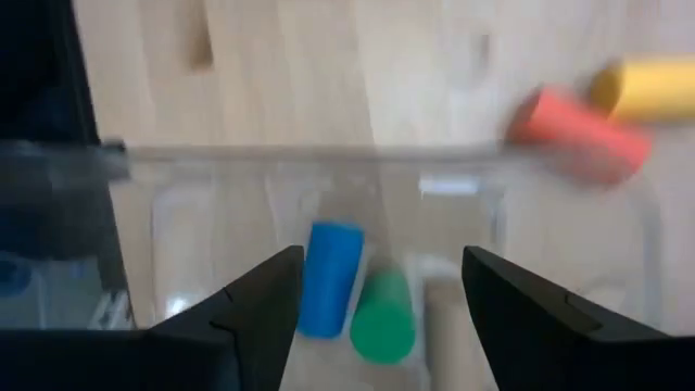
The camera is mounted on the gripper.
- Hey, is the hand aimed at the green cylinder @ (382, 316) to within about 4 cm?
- no
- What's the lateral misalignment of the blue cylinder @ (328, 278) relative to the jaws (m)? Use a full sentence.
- The lateral shift required before the jaws line up with the blue cylinder @ (328, 278) is 0.023 m left.
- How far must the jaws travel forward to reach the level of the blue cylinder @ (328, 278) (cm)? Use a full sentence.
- The forward distance from the fingertips along the tool axis to the blue cylinder @ (328, 278) is 7.2 cm.
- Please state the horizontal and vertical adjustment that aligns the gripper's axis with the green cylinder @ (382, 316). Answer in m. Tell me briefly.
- You'd move 0.005 m right and 0.059 m down.
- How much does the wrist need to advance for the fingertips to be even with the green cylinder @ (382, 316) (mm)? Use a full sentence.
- The green cylinder @ (382, 316) lies ahead of the gripper tips, along the gripper axis, by 46 mm.
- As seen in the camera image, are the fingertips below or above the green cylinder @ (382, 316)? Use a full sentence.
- The fingertips appear above the green cylinder @ (382, 316) in the camera image.
